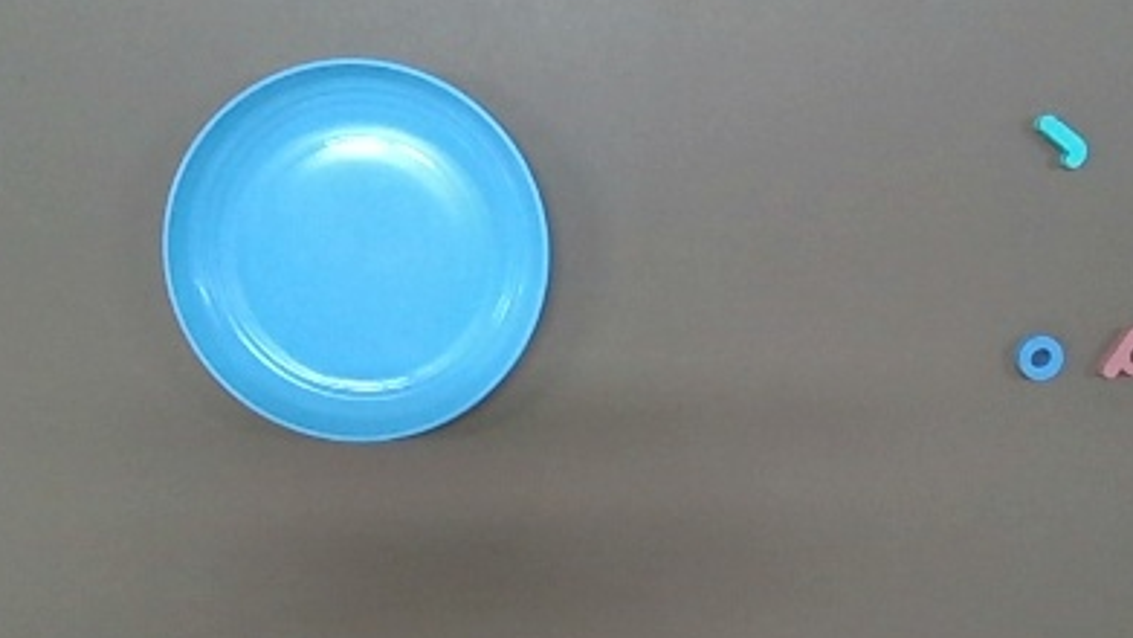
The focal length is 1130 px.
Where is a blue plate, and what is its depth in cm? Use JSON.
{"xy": [352, 227], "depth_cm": 59.4}
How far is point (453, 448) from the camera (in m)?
0.621
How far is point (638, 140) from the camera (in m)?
0.597
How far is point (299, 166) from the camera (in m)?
0.588
